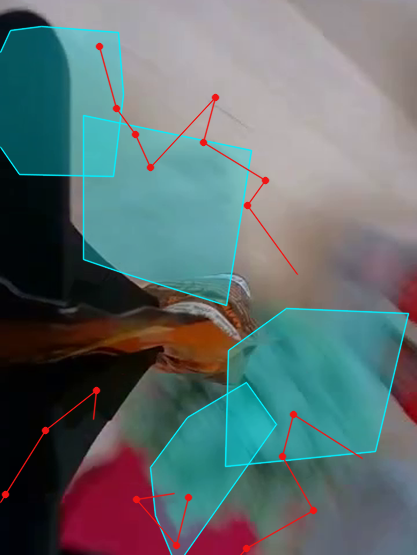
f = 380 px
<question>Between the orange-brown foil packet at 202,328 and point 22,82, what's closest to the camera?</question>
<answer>Looks like point 22,82.</answer>
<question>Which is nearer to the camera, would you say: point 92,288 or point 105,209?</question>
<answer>point 92,288</answer>
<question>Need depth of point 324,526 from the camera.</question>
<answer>0.421 meters or so.</answer>
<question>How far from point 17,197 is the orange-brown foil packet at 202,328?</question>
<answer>approx 0.072 meters</answer>
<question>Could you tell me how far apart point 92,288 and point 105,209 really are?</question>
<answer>The distance is about 0.193 meters.</answer>
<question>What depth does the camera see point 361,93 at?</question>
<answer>Its depth is about 0.254 meters.</answer>
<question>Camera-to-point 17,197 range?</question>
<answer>About 0.036 meters.</answer>
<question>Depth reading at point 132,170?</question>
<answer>0.245 meters from the camera.</answer>
